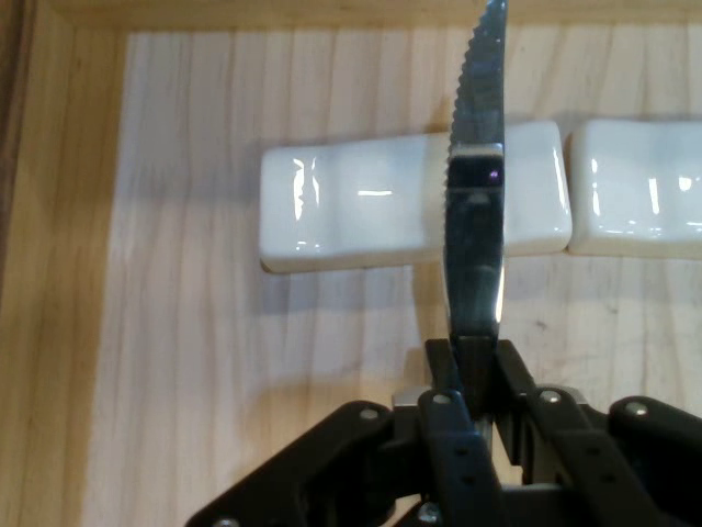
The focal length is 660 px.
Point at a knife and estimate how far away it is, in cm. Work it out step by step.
Position in the image: (474, 271)
Edges: (446, 209), (503, 209)
Apparent span = 503 − 446 = 57 px
Real span ≈ 1.4 cm
Depth = focal length × real span ÷ apparent span = 660 × 1.4 ÷ 57 = 16.2 cm
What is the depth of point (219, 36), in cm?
26.4
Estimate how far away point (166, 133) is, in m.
0.260
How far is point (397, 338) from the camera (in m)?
0.237
